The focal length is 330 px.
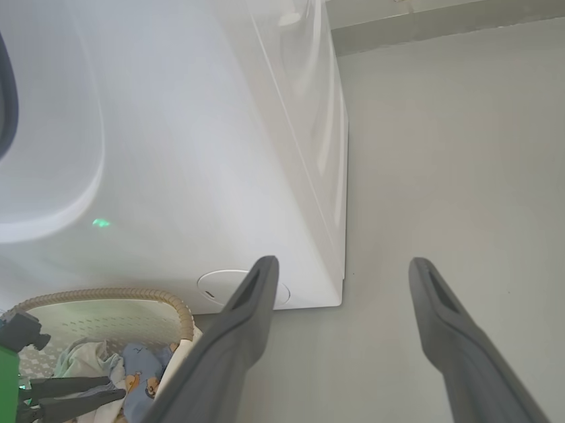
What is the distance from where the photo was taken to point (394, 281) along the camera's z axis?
441 mm

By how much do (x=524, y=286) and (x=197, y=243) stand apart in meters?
0.39

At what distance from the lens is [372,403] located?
34.9cm

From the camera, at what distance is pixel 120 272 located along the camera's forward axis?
399 mm

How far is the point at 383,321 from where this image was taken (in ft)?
1.34

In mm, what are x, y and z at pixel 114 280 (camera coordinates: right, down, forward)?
(-196, 83, 418)

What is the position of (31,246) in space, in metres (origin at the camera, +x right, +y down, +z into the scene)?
(-0.262, 0.038, 0.383)

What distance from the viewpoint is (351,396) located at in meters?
0.36

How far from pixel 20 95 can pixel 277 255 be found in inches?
9.00

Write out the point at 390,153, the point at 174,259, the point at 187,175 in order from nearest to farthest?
the point at 187,175, the point at 174,259, the point at 390,153

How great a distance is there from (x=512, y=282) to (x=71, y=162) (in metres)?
0.49

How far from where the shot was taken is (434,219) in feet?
1.60

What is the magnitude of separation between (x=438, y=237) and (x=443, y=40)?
670 millimetres

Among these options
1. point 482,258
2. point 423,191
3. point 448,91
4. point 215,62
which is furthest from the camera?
point 448,91

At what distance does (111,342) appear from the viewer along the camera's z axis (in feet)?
1.52

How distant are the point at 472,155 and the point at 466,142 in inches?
1.45

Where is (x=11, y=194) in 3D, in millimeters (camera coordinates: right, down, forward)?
(-255, -15, 350)

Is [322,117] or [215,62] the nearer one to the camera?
[215,62]

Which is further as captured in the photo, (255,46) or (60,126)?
(60,126)

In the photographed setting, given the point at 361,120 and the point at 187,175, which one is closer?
the point at 187,175

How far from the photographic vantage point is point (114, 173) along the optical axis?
27.6 centimetres

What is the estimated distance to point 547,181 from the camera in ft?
1.52

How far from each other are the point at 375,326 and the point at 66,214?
36.1cm
